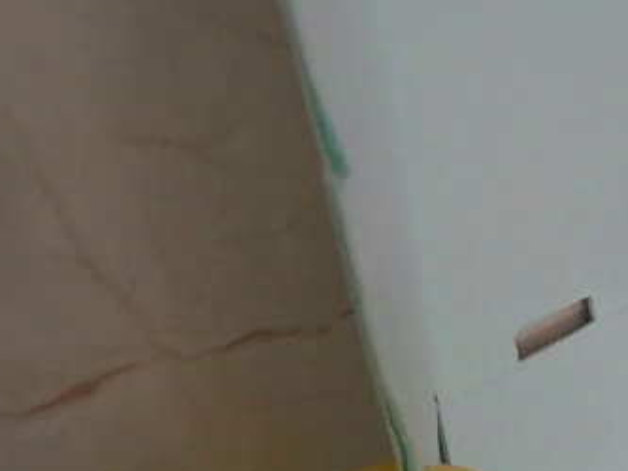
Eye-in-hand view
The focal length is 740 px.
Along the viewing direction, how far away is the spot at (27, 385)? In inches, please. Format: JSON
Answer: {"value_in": 3.5}
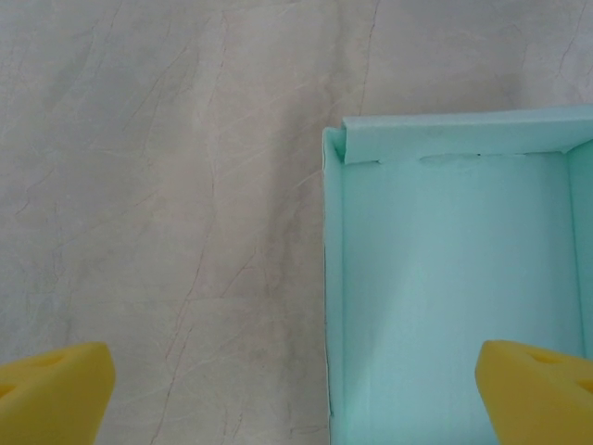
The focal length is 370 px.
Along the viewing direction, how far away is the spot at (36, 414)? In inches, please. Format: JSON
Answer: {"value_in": 2.7}
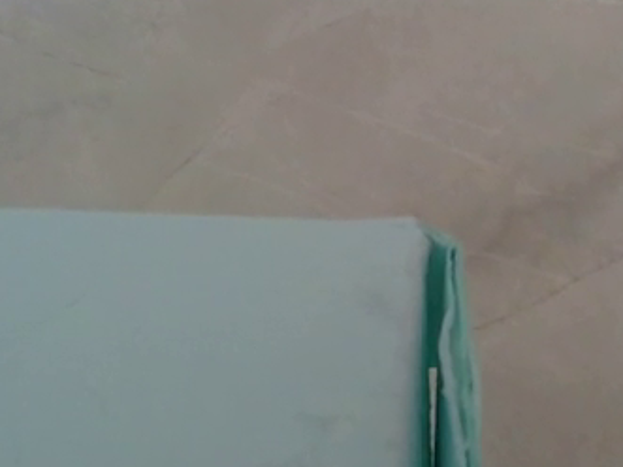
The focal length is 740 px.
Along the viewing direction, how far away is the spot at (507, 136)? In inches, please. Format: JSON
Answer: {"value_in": 5.9}
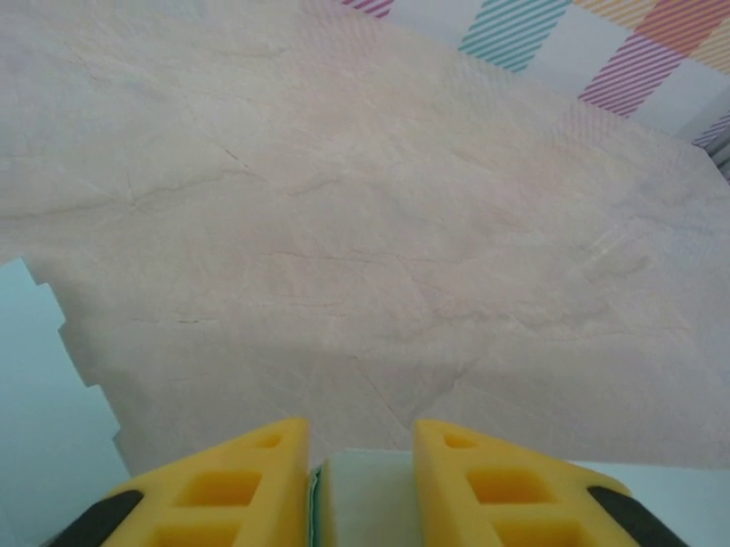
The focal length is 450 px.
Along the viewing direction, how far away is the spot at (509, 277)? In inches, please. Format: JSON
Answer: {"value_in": 11.9}
